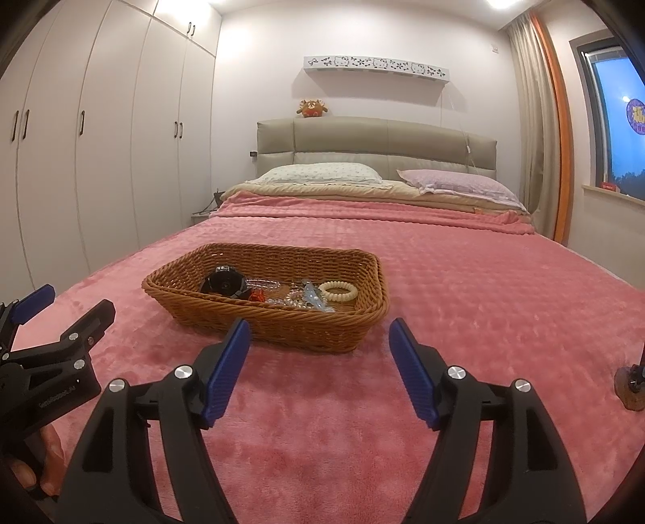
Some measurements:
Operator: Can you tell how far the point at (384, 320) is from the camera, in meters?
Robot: 0.303 meters
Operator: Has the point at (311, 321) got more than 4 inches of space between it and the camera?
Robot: Yes
